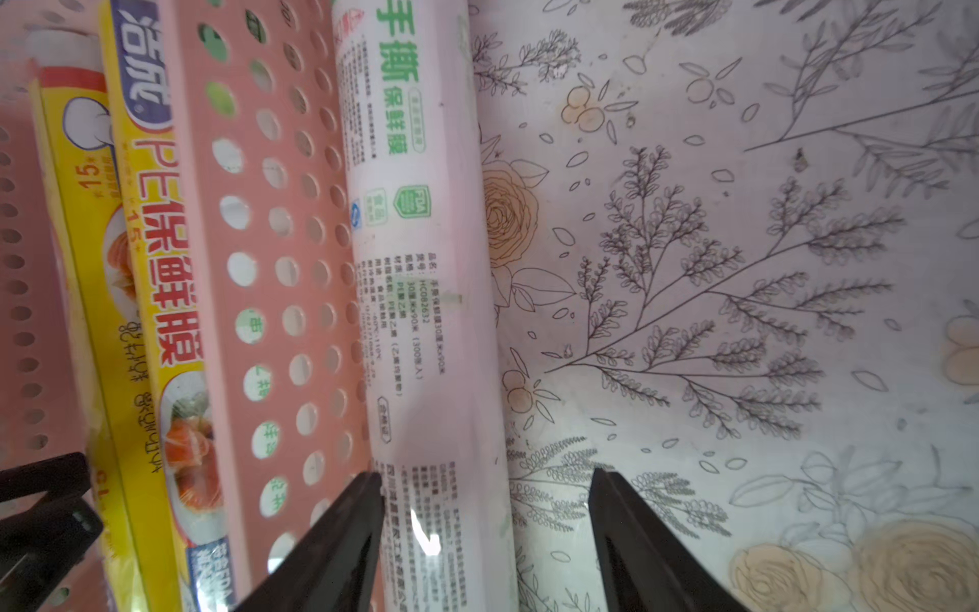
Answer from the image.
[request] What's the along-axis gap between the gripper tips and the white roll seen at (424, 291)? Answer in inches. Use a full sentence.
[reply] Moving straight along its axis, the tool tip reaches the level of the white roll seen at (424, 291) after 1.3in.
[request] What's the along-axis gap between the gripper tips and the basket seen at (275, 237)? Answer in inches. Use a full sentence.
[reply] Moving straight along its axis, the tool tip reaches the level of the basket seen at (275, 237) after 1.4in.
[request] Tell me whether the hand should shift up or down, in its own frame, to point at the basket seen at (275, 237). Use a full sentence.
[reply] For pointing at the basket seen at (275, 237), the required vertical shift in the gripper frame is up.
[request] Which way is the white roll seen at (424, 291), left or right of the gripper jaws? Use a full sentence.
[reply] In this image, the white roll seen at (424, 291) sits on the gripper's left.
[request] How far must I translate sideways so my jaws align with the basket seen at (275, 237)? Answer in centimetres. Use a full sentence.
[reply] In the left-right direction, the basket seen at (275, 237) is displaced from the claw by 6.3cm left.
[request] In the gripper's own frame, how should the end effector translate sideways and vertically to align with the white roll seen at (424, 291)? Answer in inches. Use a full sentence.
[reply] To line the gripper up with the white roll seen at (424, 291) in its own frame, it should move 0.7in left and 1.7in up.
